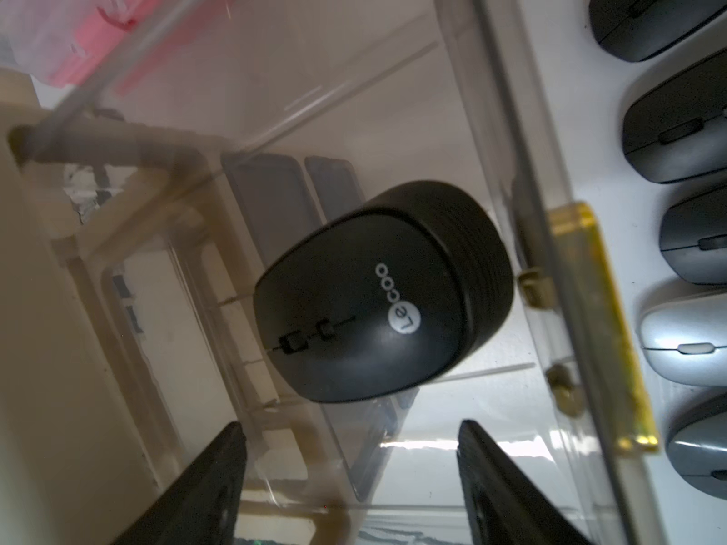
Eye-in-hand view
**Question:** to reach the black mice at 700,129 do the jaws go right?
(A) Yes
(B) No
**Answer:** (A) Yes

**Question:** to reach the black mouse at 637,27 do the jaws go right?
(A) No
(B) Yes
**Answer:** (B) Yes

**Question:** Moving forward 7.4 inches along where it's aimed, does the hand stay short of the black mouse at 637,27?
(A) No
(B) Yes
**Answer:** (A) No

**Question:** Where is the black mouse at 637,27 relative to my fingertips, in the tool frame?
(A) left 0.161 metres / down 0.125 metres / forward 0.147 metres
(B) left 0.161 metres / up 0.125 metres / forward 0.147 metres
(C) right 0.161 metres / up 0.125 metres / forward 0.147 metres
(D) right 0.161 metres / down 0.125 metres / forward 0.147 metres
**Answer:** (C) right 0.161 metres / up 0.125 metres / forward 0.147 metres

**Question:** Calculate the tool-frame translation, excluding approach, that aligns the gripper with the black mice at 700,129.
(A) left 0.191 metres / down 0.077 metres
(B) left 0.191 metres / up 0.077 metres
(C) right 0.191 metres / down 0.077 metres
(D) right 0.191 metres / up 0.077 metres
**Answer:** (D) right 0.191 metres / up 0.077 metres

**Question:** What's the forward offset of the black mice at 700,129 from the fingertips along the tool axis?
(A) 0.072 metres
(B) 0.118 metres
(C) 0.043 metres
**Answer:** (B) 0.118 metres

